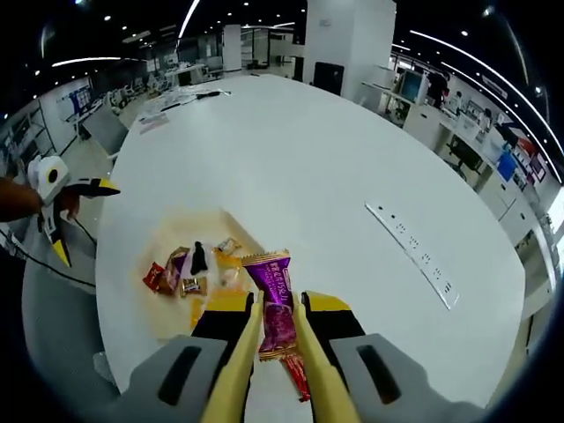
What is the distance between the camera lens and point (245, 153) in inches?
18.07

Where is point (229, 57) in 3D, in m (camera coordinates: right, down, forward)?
(-1.626, -5.085, 4.367)

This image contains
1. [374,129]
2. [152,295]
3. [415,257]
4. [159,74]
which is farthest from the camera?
[159,74]

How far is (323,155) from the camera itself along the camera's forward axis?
47.0 centimetres

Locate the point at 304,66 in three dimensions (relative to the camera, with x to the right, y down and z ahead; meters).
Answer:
(0.435, -2.524, 2.466)

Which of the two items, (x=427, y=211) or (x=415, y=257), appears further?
(x=427, y=211)

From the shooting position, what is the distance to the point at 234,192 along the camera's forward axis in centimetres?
36.8

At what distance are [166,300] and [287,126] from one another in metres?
0.586

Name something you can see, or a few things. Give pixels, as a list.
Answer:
- purple foil-wrapped snack bar (275, 298)

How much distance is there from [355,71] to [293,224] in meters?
2.763

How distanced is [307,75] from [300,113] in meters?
2.706

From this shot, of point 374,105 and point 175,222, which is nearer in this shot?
point 175,222

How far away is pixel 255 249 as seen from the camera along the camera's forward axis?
26.1 cm

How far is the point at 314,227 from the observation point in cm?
31.9

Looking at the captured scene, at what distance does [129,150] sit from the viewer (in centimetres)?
50.7

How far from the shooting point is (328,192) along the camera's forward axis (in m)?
0.378

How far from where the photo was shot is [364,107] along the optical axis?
2380mm

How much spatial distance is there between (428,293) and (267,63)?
23.509 feet
